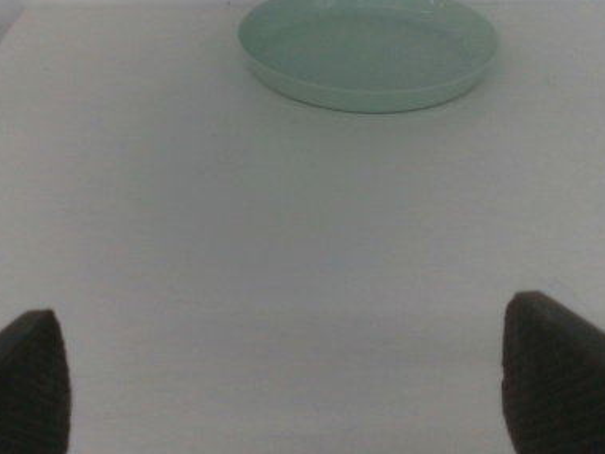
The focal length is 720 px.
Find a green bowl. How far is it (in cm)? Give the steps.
Position in the image: (358, 48)
Opposite edges: (243, 49), (496, 49)
Apparent span = 496 − 243 = 253 px
True span ≈ 18.1 cm
Distance = focal length × true span / apparent span = 720 × 18.1 / 253 = 51.5 cm
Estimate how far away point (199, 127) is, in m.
0.457
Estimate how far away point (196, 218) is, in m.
0.377
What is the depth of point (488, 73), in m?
0.515
